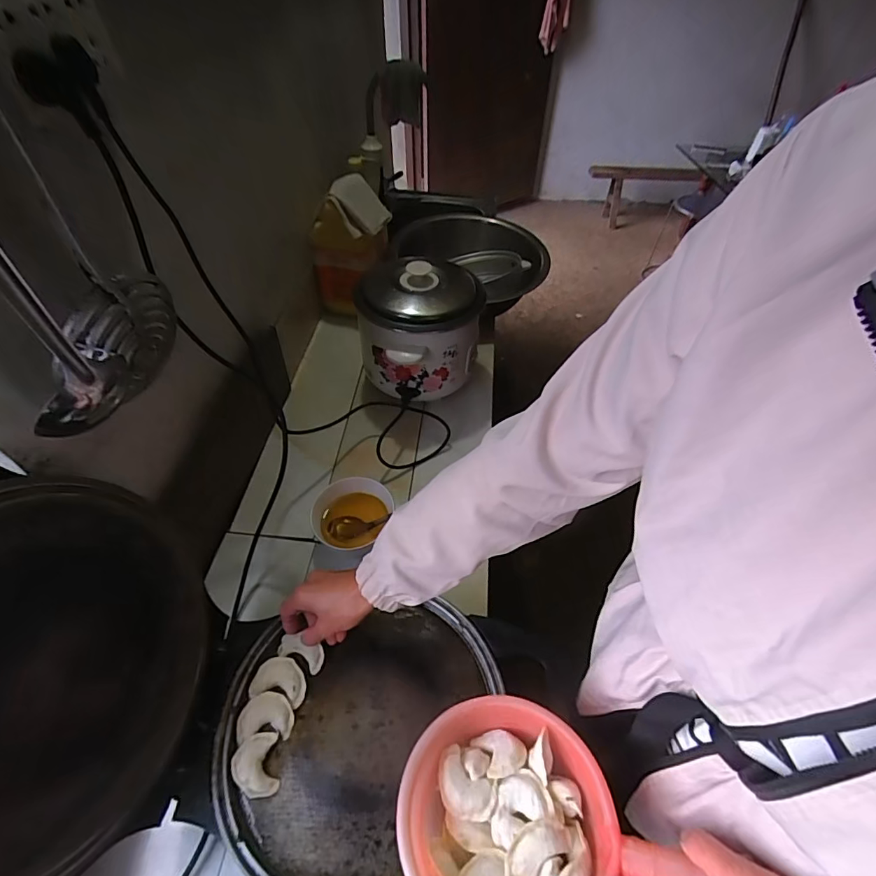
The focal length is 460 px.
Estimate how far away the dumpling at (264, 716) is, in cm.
52.3
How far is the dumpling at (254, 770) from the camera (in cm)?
49.3
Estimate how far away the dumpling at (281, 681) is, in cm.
54.6
